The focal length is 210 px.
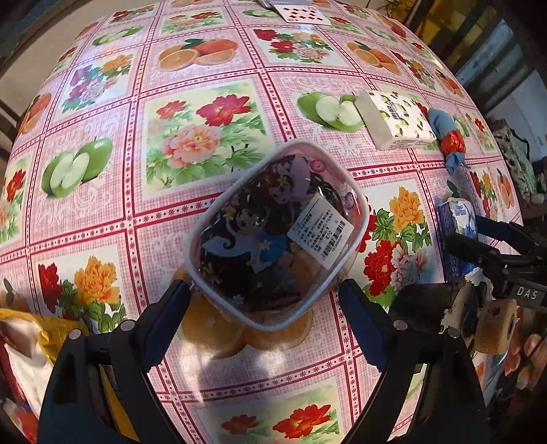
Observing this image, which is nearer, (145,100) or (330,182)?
(330,182)

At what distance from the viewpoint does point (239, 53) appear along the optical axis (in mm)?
168

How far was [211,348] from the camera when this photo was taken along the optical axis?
0.362ft

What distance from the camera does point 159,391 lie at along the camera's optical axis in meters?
0.10

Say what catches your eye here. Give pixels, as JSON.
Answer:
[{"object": "yellow bag", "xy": [40, 334]}, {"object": "clear pouch", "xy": [273, 239]}]

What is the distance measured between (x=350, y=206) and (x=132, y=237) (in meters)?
0.13

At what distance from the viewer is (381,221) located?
0.457 feet

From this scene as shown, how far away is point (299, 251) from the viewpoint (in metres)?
0.10

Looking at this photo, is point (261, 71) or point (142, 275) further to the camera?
point (261, 71)

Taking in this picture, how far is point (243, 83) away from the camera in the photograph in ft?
0.51

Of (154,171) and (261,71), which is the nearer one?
(154,171)

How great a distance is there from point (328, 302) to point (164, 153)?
151 mm

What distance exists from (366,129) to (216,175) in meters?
0.13

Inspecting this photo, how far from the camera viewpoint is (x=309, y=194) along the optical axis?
0.336ft

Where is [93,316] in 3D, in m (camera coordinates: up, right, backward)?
(-0.065, -0.119, -0.102)

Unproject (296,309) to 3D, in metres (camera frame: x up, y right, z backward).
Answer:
(-0.041, 0.016, -0.094)

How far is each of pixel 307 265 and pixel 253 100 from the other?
135 mm

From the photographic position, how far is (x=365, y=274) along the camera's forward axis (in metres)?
0.13
